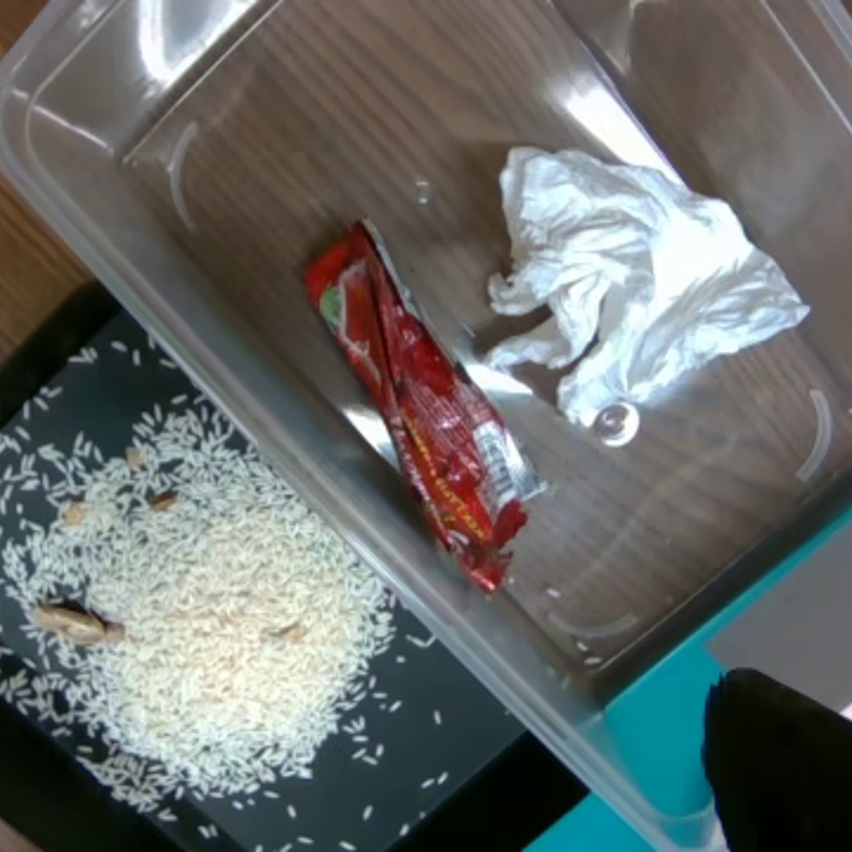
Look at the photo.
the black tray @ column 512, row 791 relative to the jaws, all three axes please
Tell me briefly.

Shift 7.3 cm right, 21.6 cm down and 15.9 cm forward.

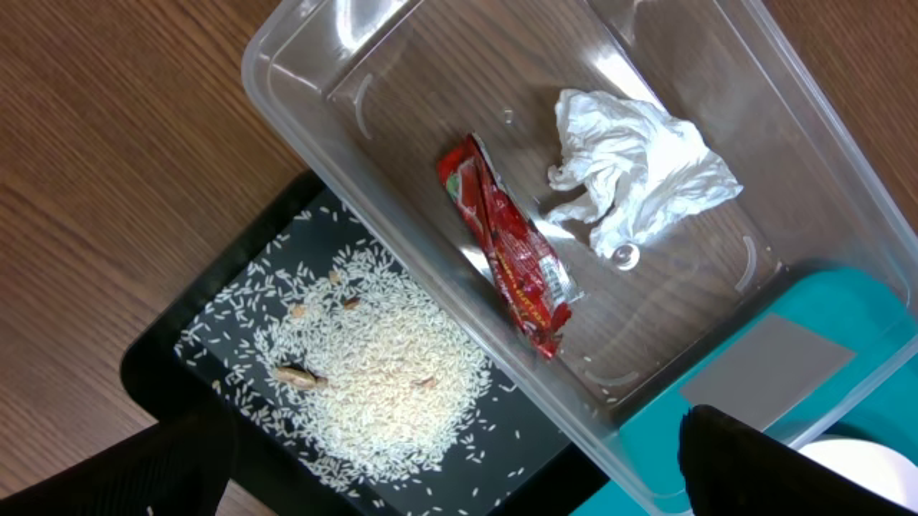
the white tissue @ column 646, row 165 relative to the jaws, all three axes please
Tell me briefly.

Shift 9.8 cm right, 0.9 cm up and 17.3 cm forward.

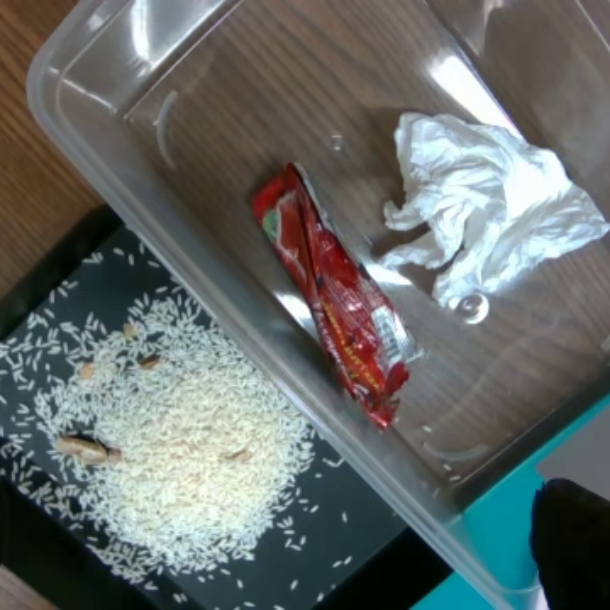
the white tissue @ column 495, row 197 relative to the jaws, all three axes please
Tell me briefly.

Shift 9.9 cm right, 0.8 cm up and 17.0 cm forward.

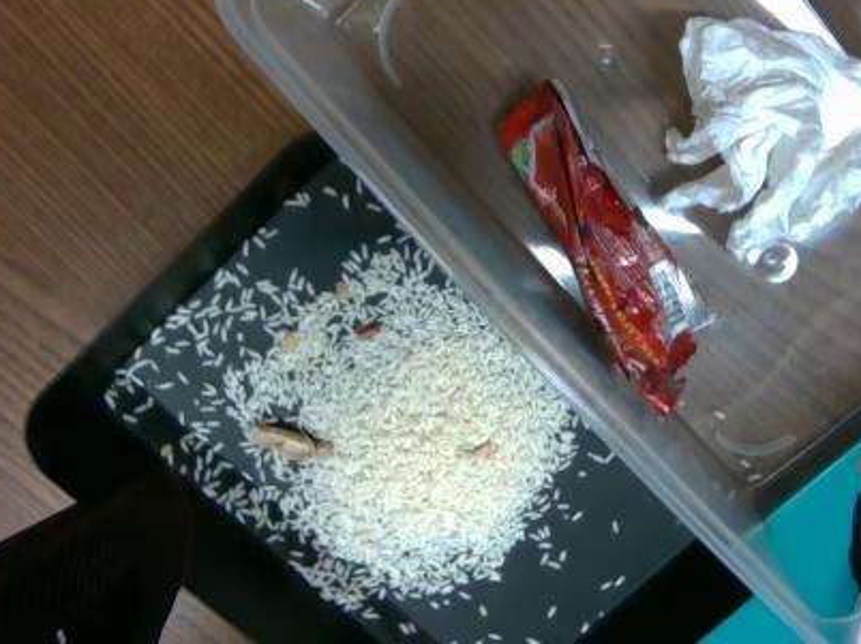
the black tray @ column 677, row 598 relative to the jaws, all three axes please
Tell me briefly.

Shift 7.3 cm right, 21.9 cm down and 15.6 cm forward.

